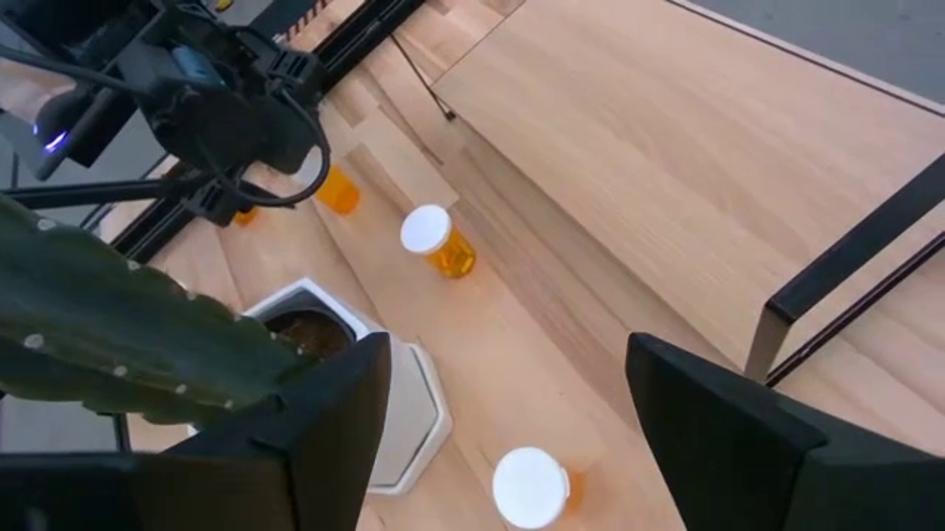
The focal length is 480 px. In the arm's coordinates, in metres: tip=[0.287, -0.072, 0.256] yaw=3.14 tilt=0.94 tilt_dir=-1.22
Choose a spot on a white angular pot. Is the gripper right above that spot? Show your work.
White angular pot: at (418, 422)
Spot straight below the gripper: (655, 468)
Error right in the picture: about -0.156 m
Error up in the picture: about 0.036 m
Picture right, in the arm's axes = (cos(yaw), sin(yaw)) = (cos(3.14), sin(3.14)) = (-1.000, 0.002)
Picture up, in the arm's axes = (-sin(yaw), cos(yaw)) = (-0.002, -1.000)
Move = error right * picture right + error up * picture up = -0.156 * (-1.000, 0.002) + 0.036 * (-0.002, -1.000) = (0.156, -0.036) m
Target = tip + move = (0.287, -0.072) + (0.156, -0.036) = (0.443, -0.108) m
Length of the move = sqrt(0.156^2 + (-0.036)^2) = 0.160 m
Lined up (within 0.02 m)? 0.160 >= 0.02, so no
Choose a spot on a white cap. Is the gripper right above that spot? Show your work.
White cap: at (529, 478)
Spot straight below the gripper: (655, 468)
Error right in the picture: about -0.066 m
Error up in the picture: about -0.008 m
Picture right, in the arm's axes = (cos(yaw), sin(yaw)) = (cos(3.14), sin(3.14)) = (-1.000, 0.002)
Picture up, in the arm's axes = (-sin(yaw), cos(yaw)) = (-0.002, -1.000)
Move = error right * picture right + error up * picture up = -0.066 * (-1.000, 0.002) + (-0.008) * (-0.002, -1.000) = (0.066, 0.008) m
Target = tip + move = (0.287, -0.072) + (0.066, 0.008) = (0.353, -0.064) m
Length of the move = sqrt(0.066^2 + 0.008^2) = 0.066 m
Lined up (within 0.02 m)? 0.066 >= 0.02, so no
